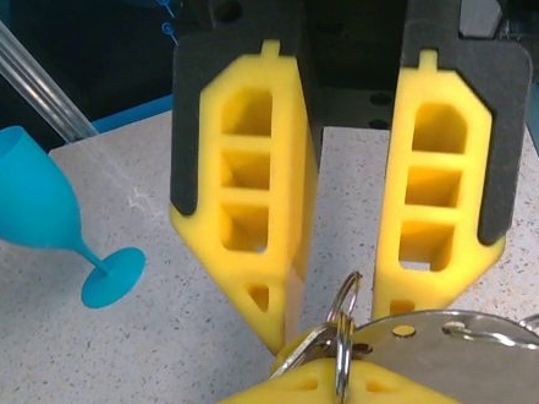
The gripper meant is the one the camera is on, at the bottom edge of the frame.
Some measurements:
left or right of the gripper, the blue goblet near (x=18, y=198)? left
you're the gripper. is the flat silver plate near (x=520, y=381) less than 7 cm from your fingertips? Yes
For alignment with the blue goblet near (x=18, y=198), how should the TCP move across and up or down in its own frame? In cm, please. 25.8 left, 8.6 down
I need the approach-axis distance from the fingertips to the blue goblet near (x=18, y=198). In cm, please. 26.7
